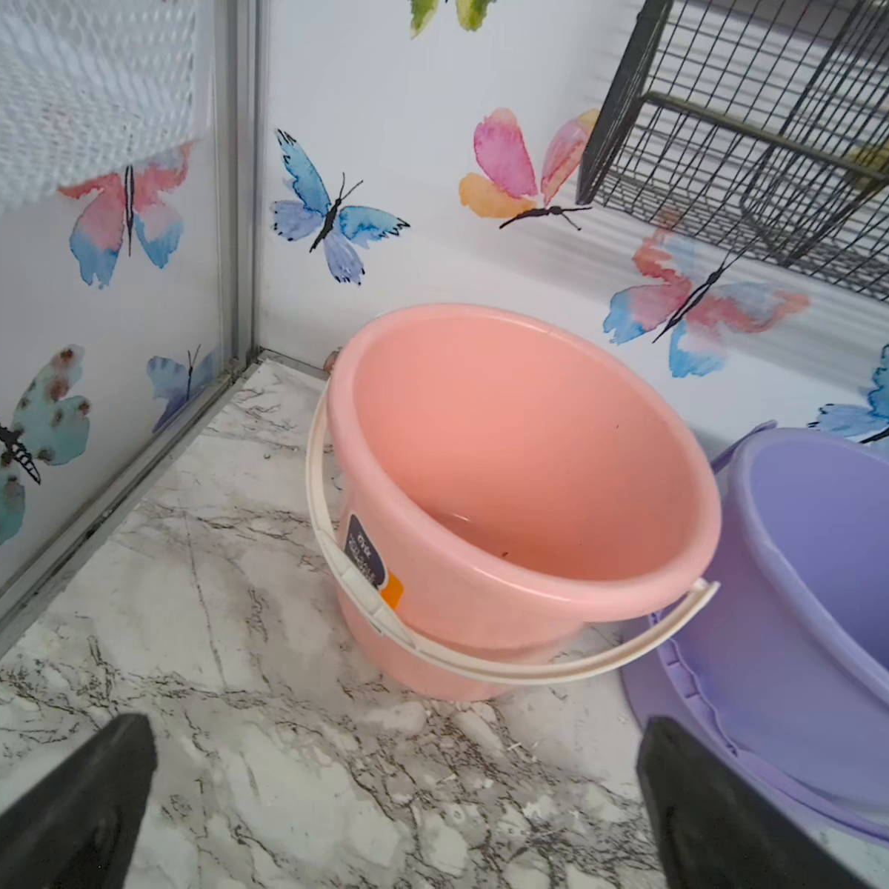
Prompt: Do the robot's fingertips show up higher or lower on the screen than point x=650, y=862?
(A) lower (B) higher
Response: (B)

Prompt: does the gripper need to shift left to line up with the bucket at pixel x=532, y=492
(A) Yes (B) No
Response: (B)

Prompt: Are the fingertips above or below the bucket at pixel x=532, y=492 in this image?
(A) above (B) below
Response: (B)

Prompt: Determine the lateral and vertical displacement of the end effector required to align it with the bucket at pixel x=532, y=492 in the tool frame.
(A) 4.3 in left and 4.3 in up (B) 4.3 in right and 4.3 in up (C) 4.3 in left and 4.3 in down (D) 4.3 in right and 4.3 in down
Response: (D)

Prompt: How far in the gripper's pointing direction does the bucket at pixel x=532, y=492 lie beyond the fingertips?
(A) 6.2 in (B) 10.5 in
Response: (B)

